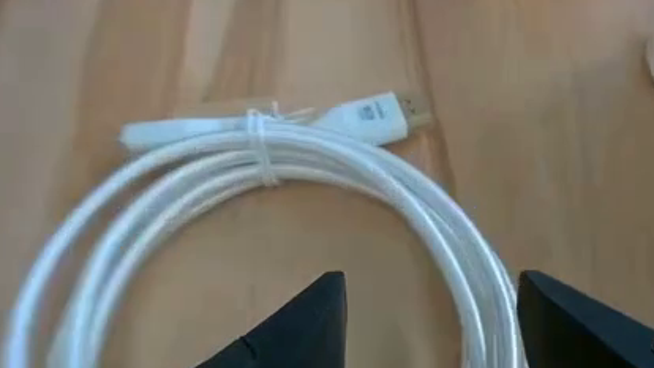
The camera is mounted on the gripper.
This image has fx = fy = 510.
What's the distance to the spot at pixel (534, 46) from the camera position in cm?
19.6cm

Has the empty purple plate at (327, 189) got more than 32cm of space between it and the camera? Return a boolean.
empty purple plate not visible

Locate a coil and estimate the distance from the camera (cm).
(316, 152), 17.5cm

